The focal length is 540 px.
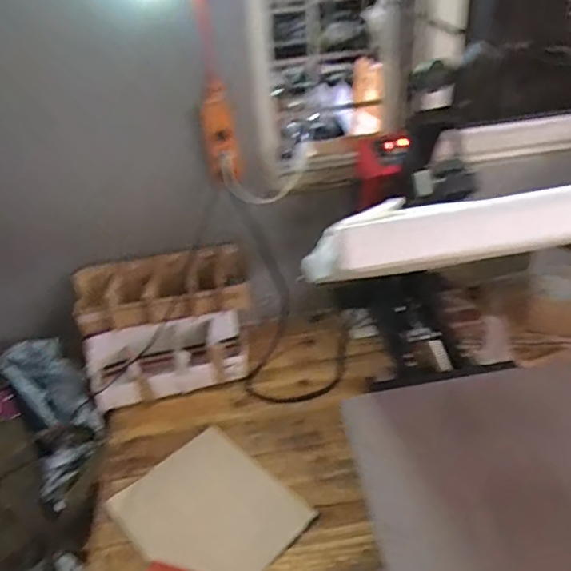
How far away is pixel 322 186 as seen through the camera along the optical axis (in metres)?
1.090

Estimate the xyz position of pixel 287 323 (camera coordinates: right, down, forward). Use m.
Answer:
(0.004, 0.085, 1.211)

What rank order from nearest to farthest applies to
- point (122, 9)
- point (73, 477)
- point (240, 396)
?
point (122, 9) → point (73, 477) → point (240, 396)

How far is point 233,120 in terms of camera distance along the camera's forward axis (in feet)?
3.373

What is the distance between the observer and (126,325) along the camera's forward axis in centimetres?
110.5

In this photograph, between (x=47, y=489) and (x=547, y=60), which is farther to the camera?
(x=547, y=60)

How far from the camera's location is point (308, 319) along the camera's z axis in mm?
1238

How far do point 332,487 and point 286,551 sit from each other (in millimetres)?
129

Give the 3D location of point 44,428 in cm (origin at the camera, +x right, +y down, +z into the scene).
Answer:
(-44.4, 26.3, 99.2)

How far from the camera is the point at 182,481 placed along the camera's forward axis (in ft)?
2.953

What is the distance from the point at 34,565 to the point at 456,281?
0.983 meters

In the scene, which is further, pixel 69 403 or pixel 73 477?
pixel 69 403

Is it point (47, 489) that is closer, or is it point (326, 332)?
point (47, 489)

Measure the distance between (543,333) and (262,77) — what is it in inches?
30.44

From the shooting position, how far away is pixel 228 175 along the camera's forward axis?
40.50 inches

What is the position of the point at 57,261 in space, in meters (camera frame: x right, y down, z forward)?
(-0.460, -0.048, 1.089)

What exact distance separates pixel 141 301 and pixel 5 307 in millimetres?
289

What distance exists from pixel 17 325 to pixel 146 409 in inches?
14.72

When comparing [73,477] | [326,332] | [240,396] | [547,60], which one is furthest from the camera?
[547,60]

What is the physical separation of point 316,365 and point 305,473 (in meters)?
0.259

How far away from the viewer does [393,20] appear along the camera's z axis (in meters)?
1.088

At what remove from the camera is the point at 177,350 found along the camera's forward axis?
3.583 feet

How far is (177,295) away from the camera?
107.3cm
